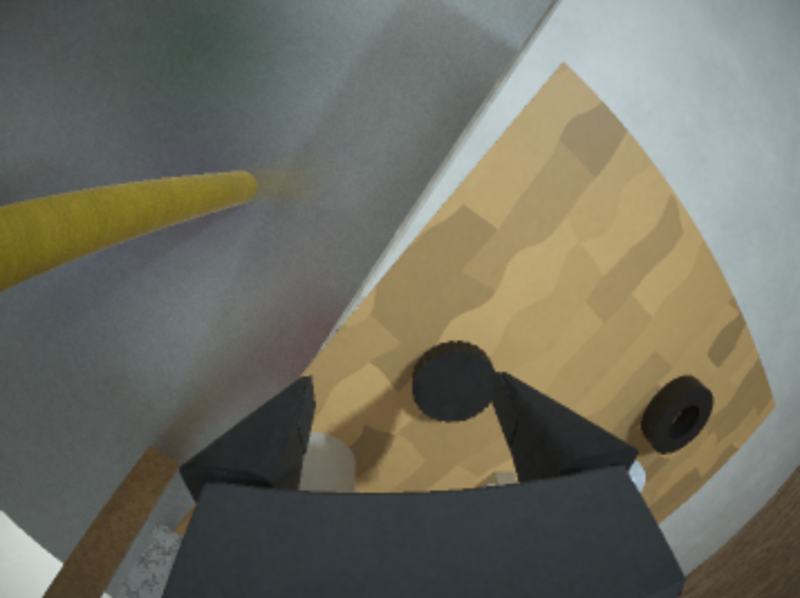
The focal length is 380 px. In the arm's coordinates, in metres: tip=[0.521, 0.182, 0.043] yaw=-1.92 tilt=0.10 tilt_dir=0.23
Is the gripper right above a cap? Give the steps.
Cap: pixel (453, 381)
Spot straight below the gripper: (404, 333)
Gap right in the picture ≈ 0.029 m
Gap up in the picture ≈ -0.025 m
Picture right, in the arm's axes = (cos(yaw), sin(yaw)) = (cos(-1.92), sin(-1.92)) = (-0.342, -0.940)
Picture up, in the arm's axes = (-sin(yaw), cos(yaw)) = (0.940, -0.342)
Move = gap right × picture right + gap up × picture up = 0.029 × (-0.342, -0.940) + (-0.025) × (0.940, -0.342) = (-0.033, -0.019) m
New position = tip + move = (0.521, 0.182) + (-0.033, -0.019) = (0.488, 0.163) m
Distance to move = √((-0.033)² + (-0.019)²) = 0.038 m
Lined up (within 0.02 m)? 0.038 ≥ 0.02, so no
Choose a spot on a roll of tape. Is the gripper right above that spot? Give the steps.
Roll of tape: pixel (668, 406)
Spot straight below the gripper: (404, 333)
Gap right in the picture ≈ 0.193 m
Gap up in the picture ≈ -0.054 m
Picture right, in the arm's axes = (cos(yaw), sin(yaw)) = (cos(-1.92), sin(-1.92)) = (-0.342, -0.940)
Picture up, in the arm's axes = (-sin(yaw), cos(yaw)) = (0.940, -0.342)
Move = gap right × picture right + gap up × picture up = 0.193 × (-0.342, -0.940) + (-0.054) × (0.940, -0.342) = (-0.117, -0.163) m
New position = tip + move = (0.521, 0.182) + (-0.117, -0.163) = (0.404, 0.019) m
Distance to move = √((-0.117)² + (-0.163)²) = 0.201 m
Lined up (within 0.02 m)? 0.201 ≥ 0.02, so no
